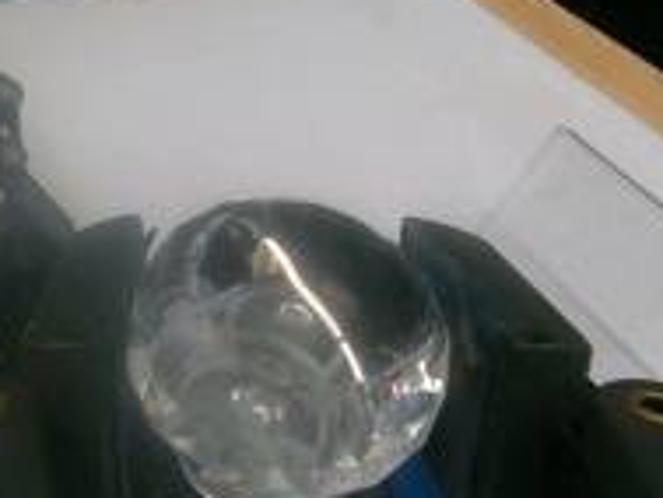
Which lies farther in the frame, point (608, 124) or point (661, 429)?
point (608, 124)

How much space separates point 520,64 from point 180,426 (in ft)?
1.55

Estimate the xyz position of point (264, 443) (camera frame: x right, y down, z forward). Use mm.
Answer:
(-7, 20, 76)

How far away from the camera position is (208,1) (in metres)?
0.50

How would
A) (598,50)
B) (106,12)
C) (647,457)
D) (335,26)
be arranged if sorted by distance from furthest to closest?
(598,50) → (335,26) → (106,12) → (647,457)

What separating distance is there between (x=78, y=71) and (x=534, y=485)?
0.39 metres

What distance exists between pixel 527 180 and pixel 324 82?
7.26 inches

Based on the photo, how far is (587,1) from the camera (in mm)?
1496

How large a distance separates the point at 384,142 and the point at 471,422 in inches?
13.72

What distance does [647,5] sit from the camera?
1545mm

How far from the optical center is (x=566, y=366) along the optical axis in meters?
0.08

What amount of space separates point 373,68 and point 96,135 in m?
0.18

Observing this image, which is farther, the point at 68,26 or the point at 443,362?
the point at 68,26

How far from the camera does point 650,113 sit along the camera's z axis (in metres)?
0.53

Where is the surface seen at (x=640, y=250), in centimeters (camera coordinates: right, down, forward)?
(10.3, 0.1, 27.9)

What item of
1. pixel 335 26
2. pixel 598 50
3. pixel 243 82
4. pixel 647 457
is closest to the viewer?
pixel 647 457

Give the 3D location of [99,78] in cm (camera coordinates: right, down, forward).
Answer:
(-13.1, -9.6, 41.6)

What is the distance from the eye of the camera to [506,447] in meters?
0.08

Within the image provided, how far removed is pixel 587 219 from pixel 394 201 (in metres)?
0.12

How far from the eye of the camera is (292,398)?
78 mm

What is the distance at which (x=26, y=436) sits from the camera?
6.3 centimetres

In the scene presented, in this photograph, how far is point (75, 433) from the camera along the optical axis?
0.238 feet

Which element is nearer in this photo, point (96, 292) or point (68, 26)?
point (96, 292)
